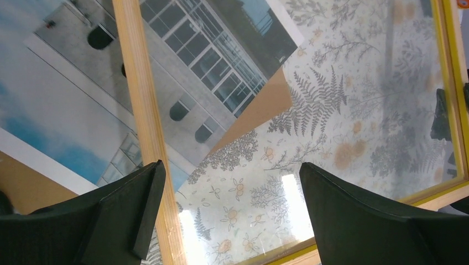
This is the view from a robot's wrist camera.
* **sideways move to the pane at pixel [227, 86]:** 0.8 cm left
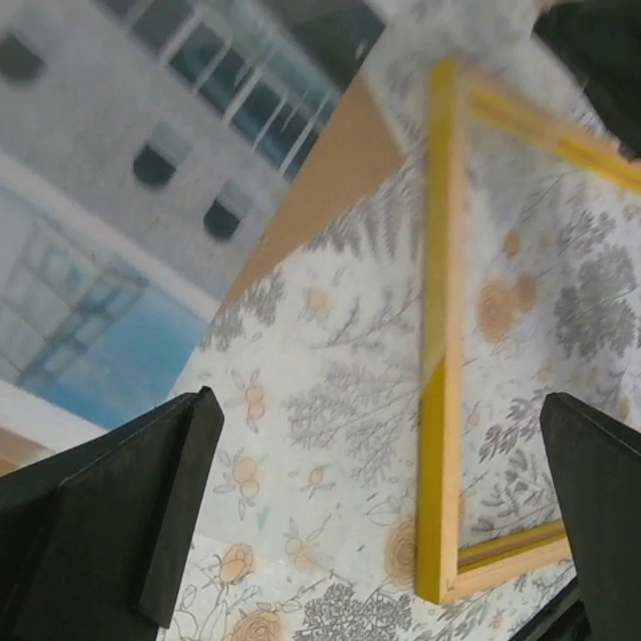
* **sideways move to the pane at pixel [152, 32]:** 10.0 cm left
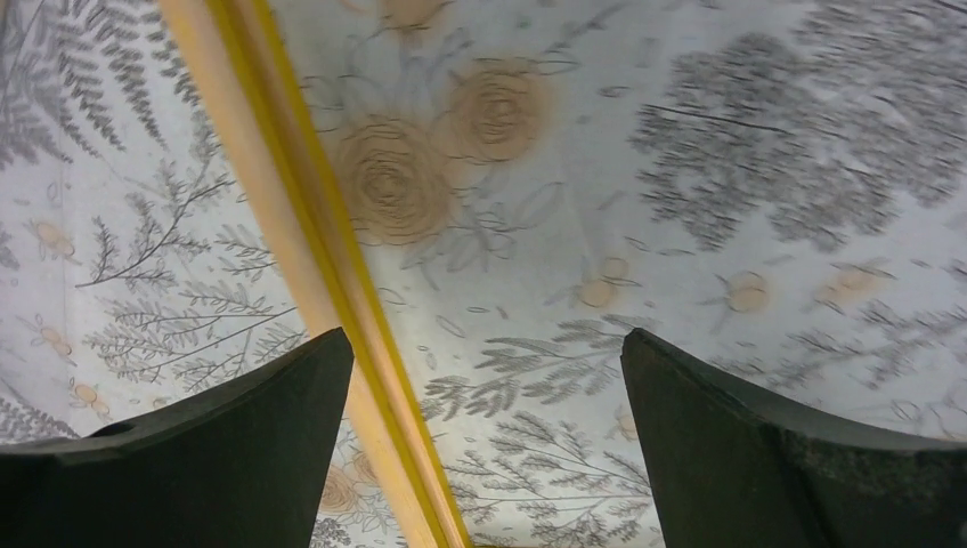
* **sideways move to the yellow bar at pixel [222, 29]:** 7.6 cm left
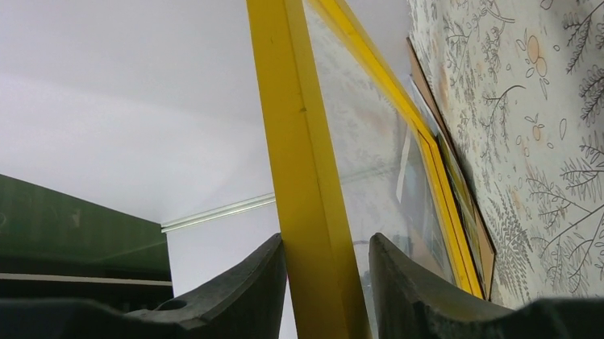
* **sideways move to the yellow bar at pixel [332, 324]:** 0.2 cm right
